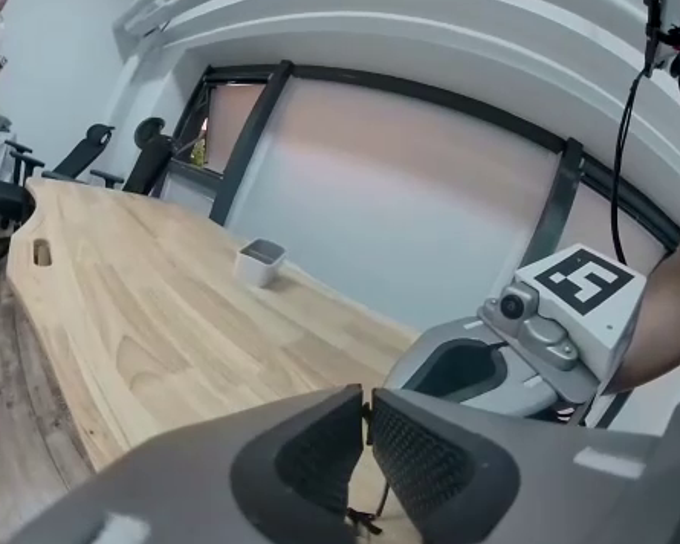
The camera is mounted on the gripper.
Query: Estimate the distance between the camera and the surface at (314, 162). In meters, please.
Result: Around 1.256 m
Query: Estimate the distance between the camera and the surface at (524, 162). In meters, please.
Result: Around 0.856 m
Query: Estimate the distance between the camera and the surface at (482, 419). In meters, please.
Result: Around 0.060 m
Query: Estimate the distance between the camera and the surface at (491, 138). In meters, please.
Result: Around 0.908 m
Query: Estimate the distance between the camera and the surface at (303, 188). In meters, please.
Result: Around 1.283 m
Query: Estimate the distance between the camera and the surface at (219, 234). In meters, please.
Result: Around 0.850 m
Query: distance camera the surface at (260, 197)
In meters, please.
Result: Around 1.398 m
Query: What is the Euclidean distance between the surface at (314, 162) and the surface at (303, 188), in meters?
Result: Around 0.162 m
